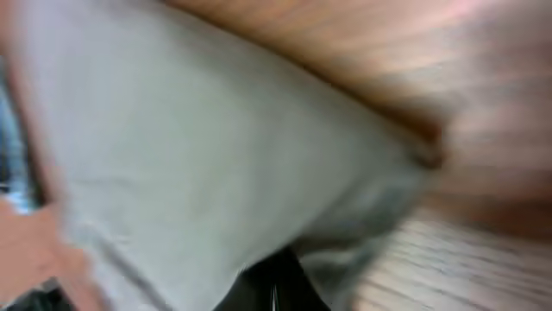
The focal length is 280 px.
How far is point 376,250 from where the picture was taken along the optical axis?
4.12 inches

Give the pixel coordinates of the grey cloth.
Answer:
(198, 155)

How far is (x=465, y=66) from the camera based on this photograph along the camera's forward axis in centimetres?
7.6

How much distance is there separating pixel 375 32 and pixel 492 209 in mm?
64

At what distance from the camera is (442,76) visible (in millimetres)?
80

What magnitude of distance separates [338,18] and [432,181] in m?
0.062

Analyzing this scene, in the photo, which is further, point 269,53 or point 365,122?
point 269,53

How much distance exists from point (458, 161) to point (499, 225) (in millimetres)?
22

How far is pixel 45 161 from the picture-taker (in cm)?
47.5

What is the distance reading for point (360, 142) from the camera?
0.086 metres

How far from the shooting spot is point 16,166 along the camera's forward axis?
0.505 metres

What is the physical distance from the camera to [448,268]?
0.093 m

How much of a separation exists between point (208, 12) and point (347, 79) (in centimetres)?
7.9

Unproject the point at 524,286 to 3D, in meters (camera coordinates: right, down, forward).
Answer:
(0.073, 0.038, 0.081)

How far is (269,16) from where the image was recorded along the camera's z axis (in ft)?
0.368

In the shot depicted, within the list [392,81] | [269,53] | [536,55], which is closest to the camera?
[536,55]

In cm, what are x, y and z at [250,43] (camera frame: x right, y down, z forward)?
(-1.0, -4.6, 11.7)

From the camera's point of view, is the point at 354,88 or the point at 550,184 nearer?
the point at 550,184
